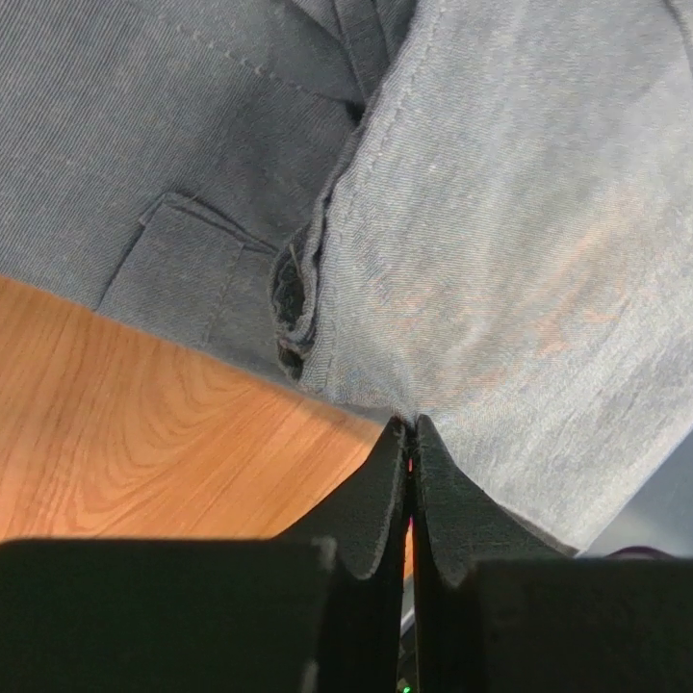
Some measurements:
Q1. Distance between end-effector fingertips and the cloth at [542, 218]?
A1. around 7.7cm

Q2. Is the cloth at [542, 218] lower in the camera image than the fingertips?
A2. no

